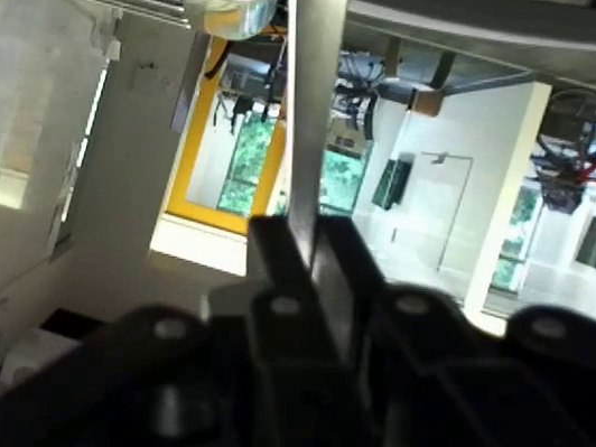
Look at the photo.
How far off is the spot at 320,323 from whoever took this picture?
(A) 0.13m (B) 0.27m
(A) 0.13m
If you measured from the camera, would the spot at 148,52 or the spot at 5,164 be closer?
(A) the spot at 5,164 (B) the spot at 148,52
(A) the spot at 5,164
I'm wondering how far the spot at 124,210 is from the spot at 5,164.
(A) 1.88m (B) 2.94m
(A) 1.88m
